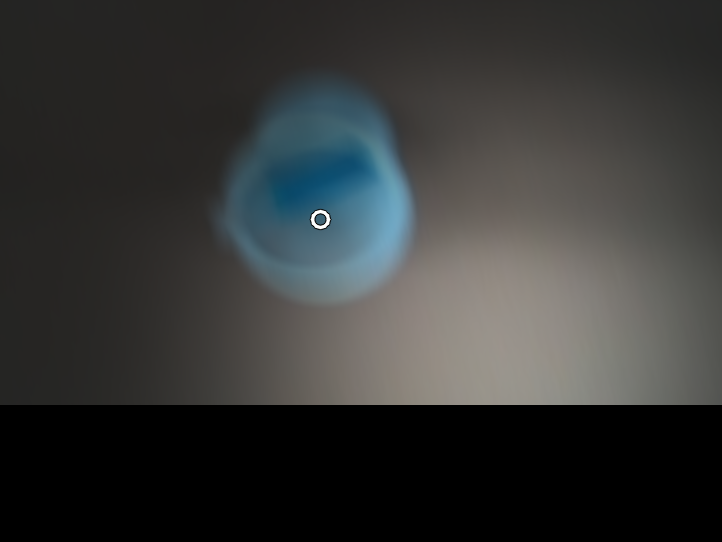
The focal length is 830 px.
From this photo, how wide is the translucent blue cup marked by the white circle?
roughly 93 mm

